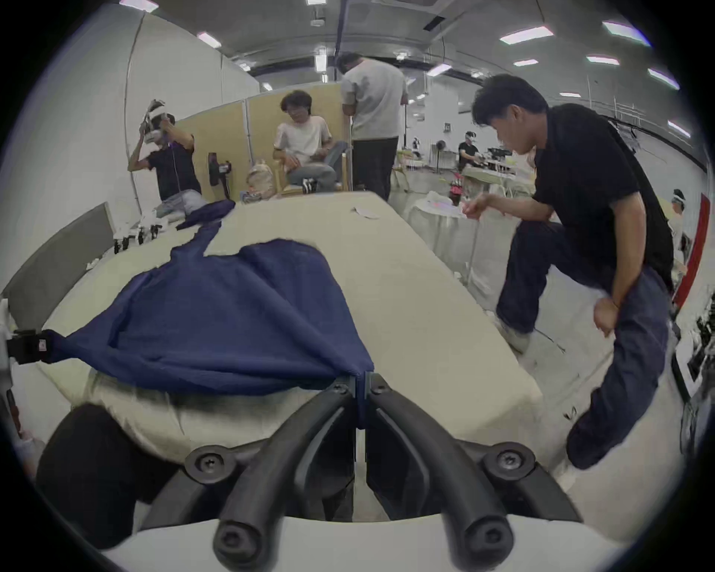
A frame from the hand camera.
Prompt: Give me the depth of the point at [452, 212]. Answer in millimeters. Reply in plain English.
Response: The depth is 844 millimeters.

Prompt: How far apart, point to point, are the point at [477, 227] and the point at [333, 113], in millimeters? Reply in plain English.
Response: They're about 1608 millimeters apart.

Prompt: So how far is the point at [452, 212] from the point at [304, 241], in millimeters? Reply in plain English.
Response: They're about 668 millimeters apart.

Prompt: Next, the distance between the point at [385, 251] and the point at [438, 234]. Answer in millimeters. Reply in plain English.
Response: About 522 millimeters apart.

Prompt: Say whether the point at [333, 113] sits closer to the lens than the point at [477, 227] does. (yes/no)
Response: no

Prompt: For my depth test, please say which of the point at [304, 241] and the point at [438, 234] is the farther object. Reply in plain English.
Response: It would be the point at [438, 234].

